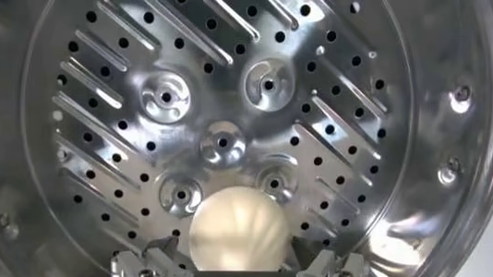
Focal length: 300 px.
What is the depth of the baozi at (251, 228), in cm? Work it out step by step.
Real size ≈ 7.9 cm
Opposite edges: (189, 228), (288, 228)
Size in pixels = 288 − 189 = 99 px
Depth = focal length × real size / size in pixels = 300 × 7.9 / 99 = 23.9 cm
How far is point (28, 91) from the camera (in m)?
0.20
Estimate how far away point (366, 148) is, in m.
0.23
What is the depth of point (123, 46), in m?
0.20
